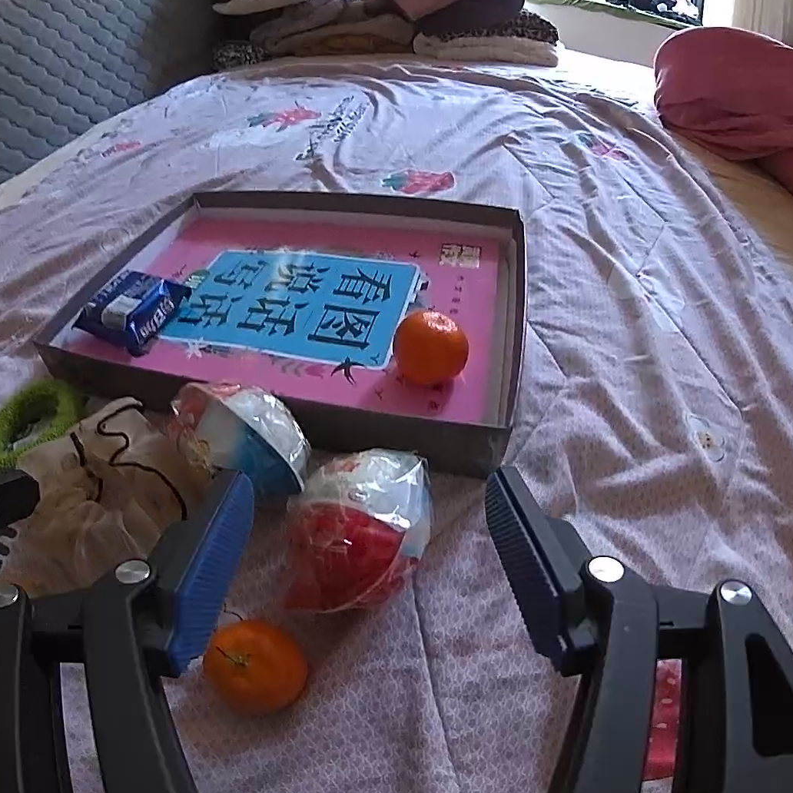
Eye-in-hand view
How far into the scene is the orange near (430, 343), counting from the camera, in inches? 9.4
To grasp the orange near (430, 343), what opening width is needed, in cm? 3.9
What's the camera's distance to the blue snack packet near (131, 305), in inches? 11.2
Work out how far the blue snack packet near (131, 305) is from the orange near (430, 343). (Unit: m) 0.198
